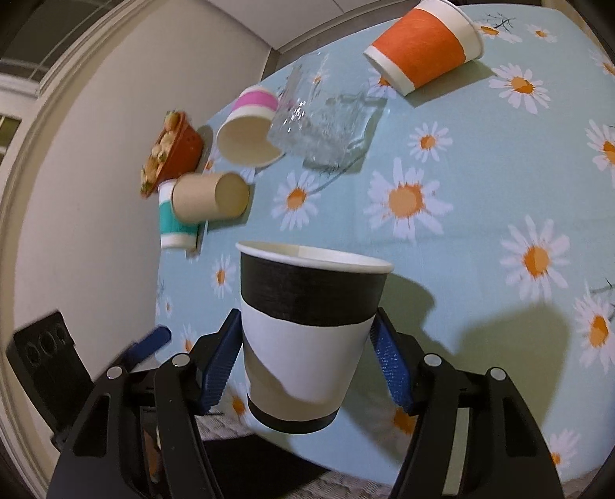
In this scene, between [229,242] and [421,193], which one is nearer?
[421,193]

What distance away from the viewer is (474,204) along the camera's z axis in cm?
13.0

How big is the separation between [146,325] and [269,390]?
715 millimetres

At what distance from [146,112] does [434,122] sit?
0.883 metres

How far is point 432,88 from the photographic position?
0.157 metres

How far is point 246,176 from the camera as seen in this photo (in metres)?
0.287

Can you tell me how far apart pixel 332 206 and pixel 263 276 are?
129mm

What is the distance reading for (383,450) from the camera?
126 millimetres

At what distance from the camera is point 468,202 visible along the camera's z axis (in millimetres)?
133

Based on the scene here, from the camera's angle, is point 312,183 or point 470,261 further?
point 312,183

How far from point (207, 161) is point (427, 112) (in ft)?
1.146

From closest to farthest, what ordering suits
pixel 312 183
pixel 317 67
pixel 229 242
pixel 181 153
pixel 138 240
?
pixel 317 67 < pixel 312 183 < pixel 229 242 < pixel 181 153 < pixel 138 240

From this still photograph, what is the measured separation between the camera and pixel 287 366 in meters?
0.087

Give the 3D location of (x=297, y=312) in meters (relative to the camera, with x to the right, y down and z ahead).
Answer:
(-0.003, 0.022, 0.082)

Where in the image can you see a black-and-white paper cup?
[303, 334]

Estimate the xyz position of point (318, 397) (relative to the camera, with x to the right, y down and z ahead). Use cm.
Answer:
(0.5, 6.5, 9.2)

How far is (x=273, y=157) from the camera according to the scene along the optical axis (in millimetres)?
254

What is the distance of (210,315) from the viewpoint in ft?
0.917
